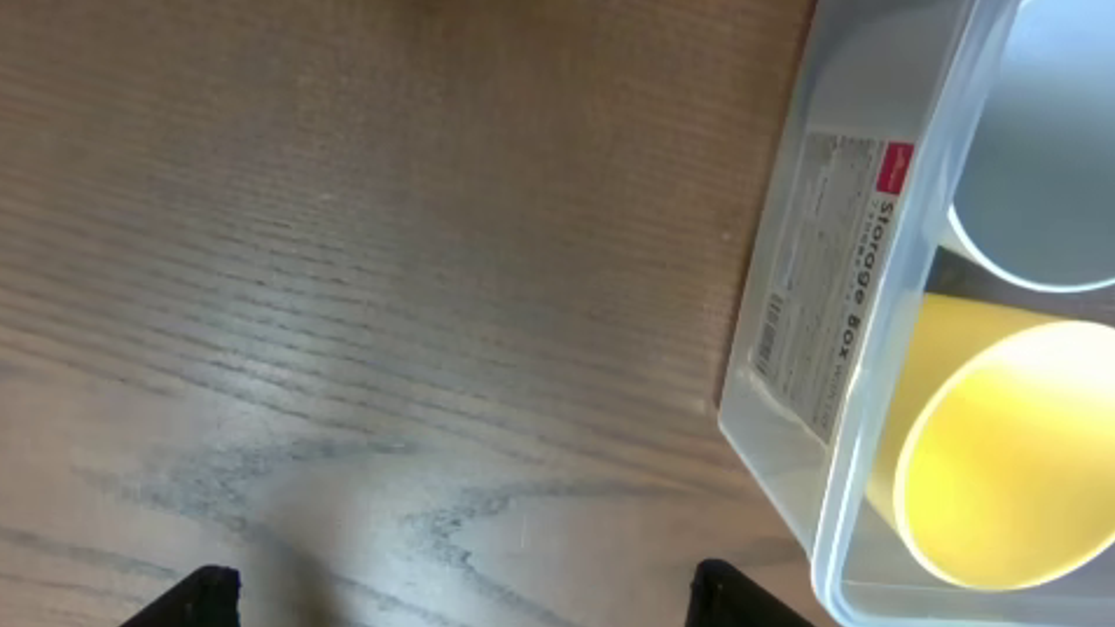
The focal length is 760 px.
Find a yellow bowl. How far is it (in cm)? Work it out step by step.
Position in the image: (1027, 445)
Opposite edges: (986, 588), (1060, 322)
Apparent size = √((1060 − 986)² + (588 − 322)²) = 276 px
Physical size ≈ 7.4 cm
Depth = focal length × physical size / apparent size = 760 × 7.4 / 276 = 20.4 cm
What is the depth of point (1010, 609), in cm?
20.6
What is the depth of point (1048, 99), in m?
0.207
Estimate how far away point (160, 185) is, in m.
0.249
